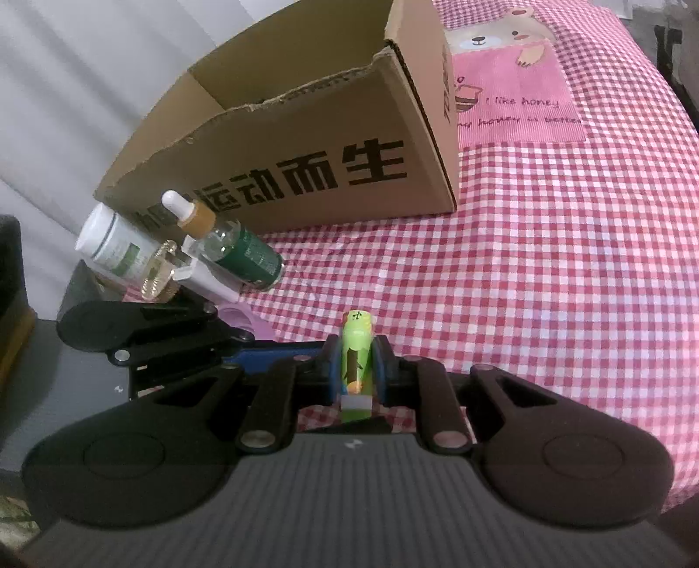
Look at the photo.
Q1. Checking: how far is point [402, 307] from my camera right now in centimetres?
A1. Close to 17.5 cm.

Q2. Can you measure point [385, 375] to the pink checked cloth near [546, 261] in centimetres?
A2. Around 11.1 cm, point to point.

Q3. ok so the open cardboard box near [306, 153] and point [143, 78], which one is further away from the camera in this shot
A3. Point [143, 78].

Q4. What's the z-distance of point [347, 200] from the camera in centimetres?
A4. I'd say 19.5 cm.

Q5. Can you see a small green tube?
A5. Yes

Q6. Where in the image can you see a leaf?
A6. I don't see any leaf in this image.

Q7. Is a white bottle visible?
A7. Yes

